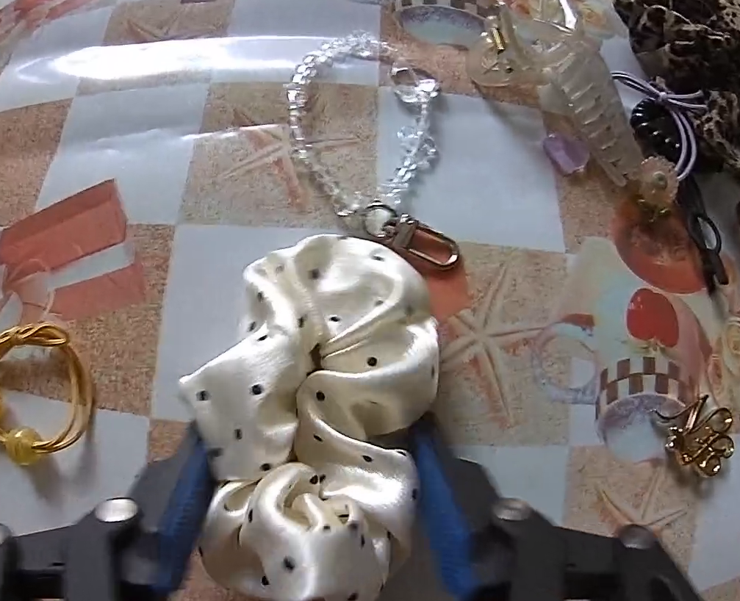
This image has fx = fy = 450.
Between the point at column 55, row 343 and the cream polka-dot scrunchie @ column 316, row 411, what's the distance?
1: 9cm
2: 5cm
1
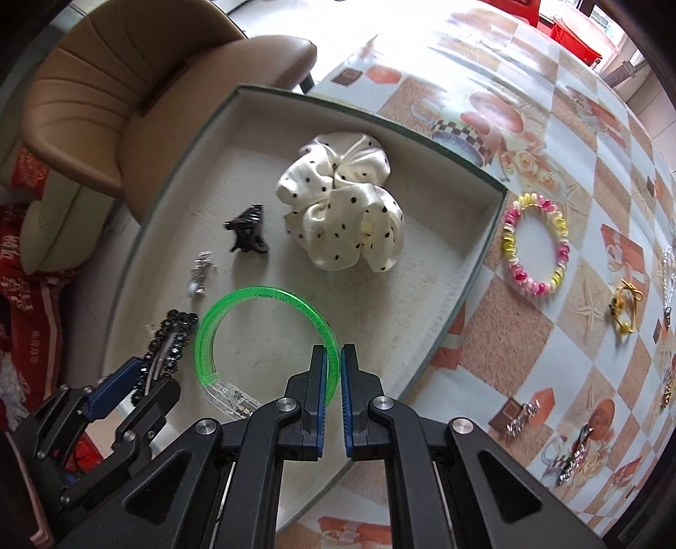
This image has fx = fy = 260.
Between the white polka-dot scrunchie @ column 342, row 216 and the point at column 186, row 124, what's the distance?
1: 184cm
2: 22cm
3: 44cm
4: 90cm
3
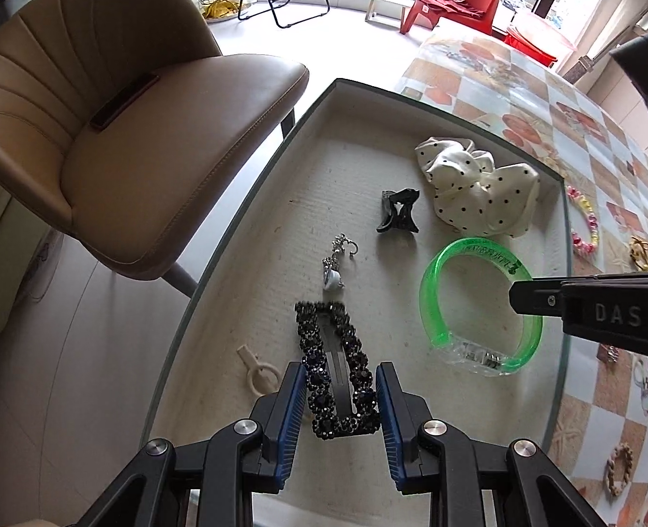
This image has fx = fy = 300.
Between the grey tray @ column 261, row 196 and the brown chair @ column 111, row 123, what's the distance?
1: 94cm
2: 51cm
2
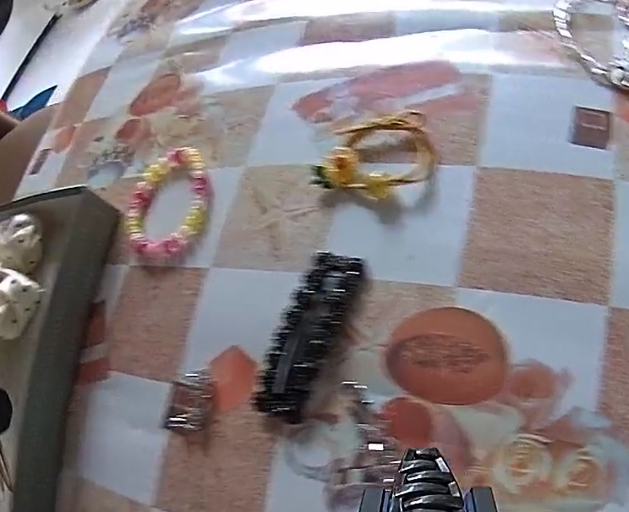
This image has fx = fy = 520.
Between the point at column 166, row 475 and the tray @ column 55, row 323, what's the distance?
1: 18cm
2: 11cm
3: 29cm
2
